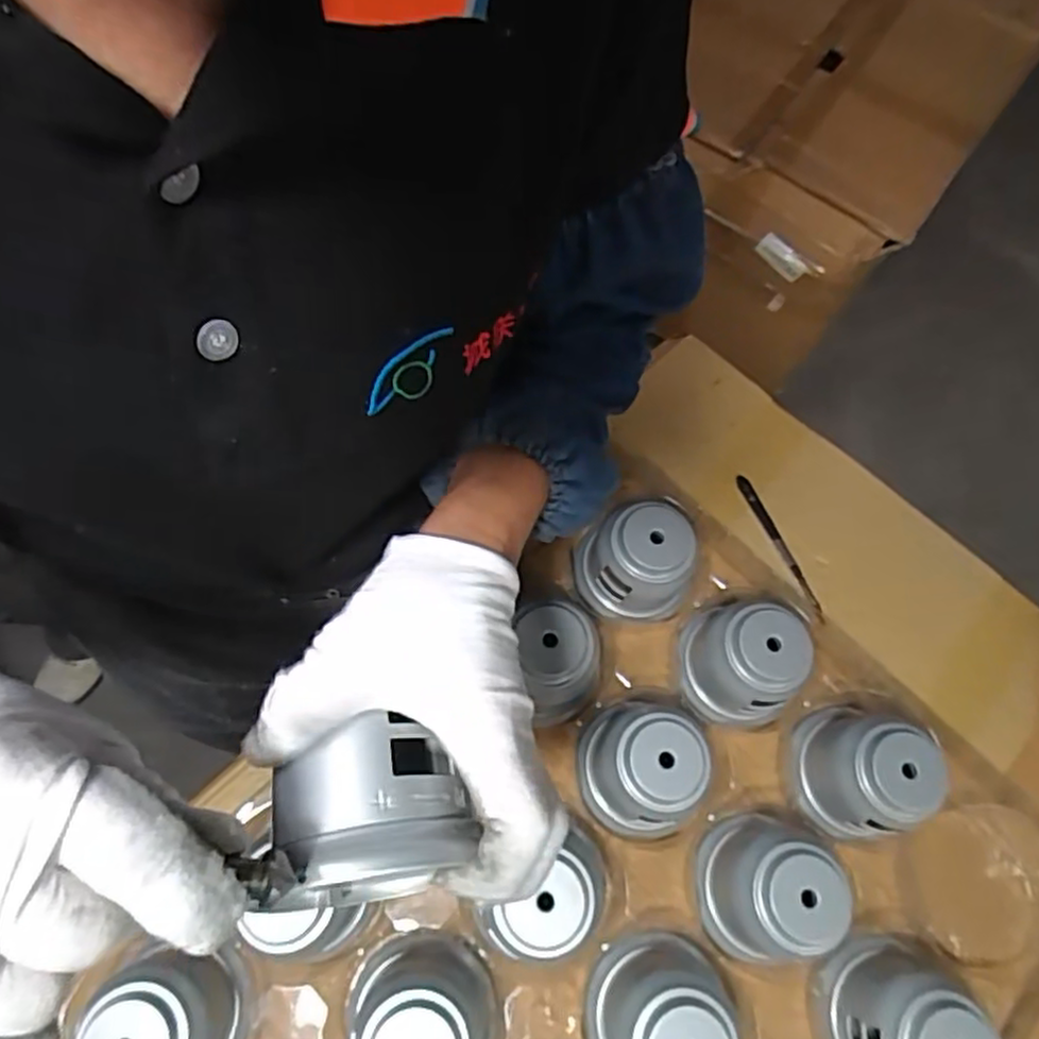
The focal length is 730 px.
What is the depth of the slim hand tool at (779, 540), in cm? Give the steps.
Edge pixels: (737, 475), (825, 619)
Physical span across the view ~ 13.8 cm
Span in the image = sqrt((825 - 737)**2 + (619 - 475)**2) = 169 px
Depth = focal length * physical span / span in the image = 730 * 13.8 / 169 = 59.6 cm
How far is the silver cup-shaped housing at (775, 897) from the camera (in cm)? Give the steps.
Edge pixels: (695, 887), (852, 887)
Physical span across the view ~ 10.0 cm
Span in the image = 852 - 695 = 157 px
Depth = focal length * physical span / span in the image = 730 * 10.0 / 157 = 46.5 cm
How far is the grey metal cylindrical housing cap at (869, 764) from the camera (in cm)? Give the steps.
Edge pixels: (789, 772), (948, 772)
Physical span across the view ~ 10.8 cm
Span in the image = 948 - 789 = 159 px
Depth = focal length * physical span / span in the image = 730 * 10.8 / 159 = 49.6 cm
